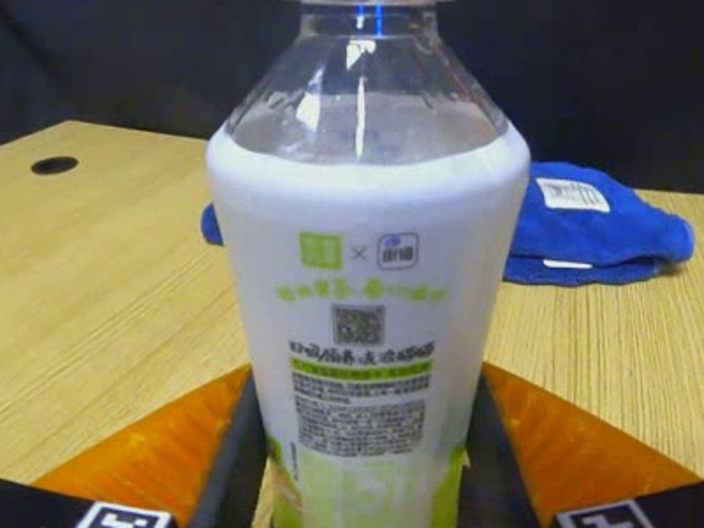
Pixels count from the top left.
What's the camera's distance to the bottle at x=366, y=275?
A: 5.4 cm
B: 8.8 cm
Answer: B
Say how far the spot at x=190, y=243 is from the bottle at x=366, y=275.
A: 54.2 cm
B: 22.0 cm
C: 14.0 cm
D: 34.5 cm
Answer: D
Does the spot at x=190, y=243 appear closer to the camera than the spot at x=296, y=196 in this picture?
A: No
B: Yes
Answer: A
